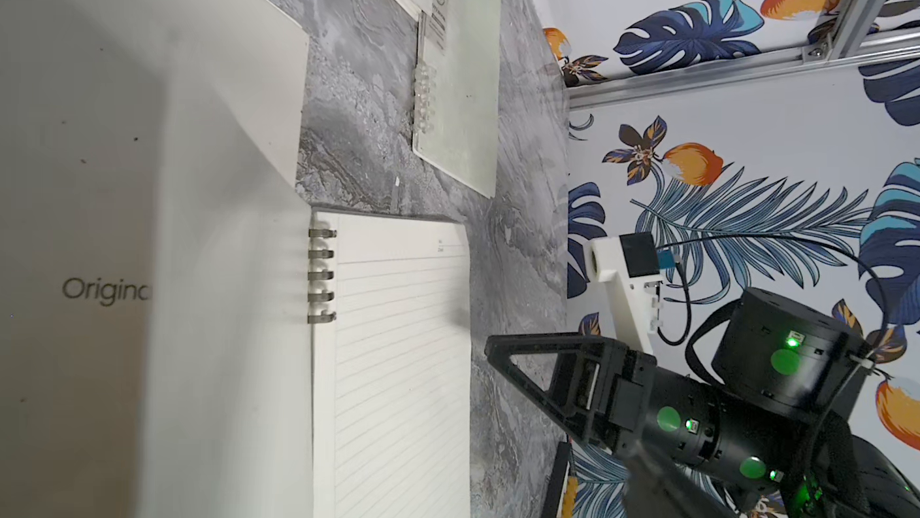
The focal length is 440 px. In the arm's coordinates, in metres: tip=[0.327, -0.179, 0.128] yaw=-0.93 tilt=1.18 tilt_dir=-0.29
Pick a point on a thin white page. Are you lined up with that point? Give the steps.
Thin white page: at (391, 366)
Spot straight below the gripper: (137, 406)
Gap right in the picture ≈ 0.149 m
Gap up in the picture ≈ -0.011 m (measured in the arm's xy plane; from this camera angle, the point appears above the landing spot)
Picture right, in the arm's axes = (cos(yaw), sin(yaw)) = (cos(-0.93), sin(-0.93)) = (0.598, -0.802)
Picture up, in the arm's axes = (-sin(yaw), cos(yaw)) = (0.802, 0.598)
Move = gap right × picture right + gap up × picture up = 0.149 × (0.598, -0.802) + (-0.011) × (0.802, 0.598) = (0.080, -0.126) m
Goal = tip + move = (0.327, -0.179) + (0.080, -0.126) = (0.407, -0.305) m
Length of the move = √(0.080² + (-0.126)²) = 0.149 m
Lined up (within 0.02 m)? 0.149 ≥ 0.02, so no
